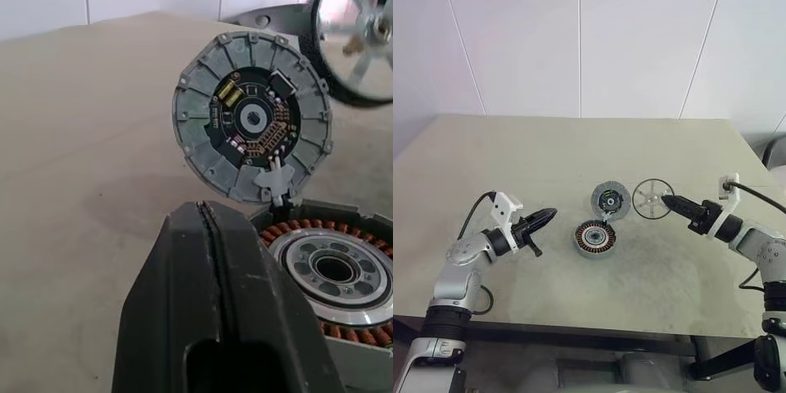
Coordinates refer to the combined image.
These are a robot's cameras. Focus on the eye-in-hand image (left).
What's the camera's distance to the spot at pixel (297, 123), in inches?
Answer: Its depth is about 8.7 inches.
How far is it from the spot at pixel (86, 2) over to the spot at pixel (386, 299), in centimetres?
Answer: About 66.3 centimetres apart.
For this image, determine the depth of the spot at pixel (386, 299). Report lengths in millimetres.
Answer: Looks like 175 millimetres.
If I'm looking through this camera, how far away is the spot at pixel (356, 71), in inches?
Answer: It's roughly 9.3 inches from the lens.
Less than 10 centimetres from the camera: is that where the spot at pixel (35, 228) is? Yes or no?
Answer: No
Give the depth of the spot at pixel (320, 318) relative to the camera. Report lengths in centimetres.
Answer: That's 16.5 centimetres.
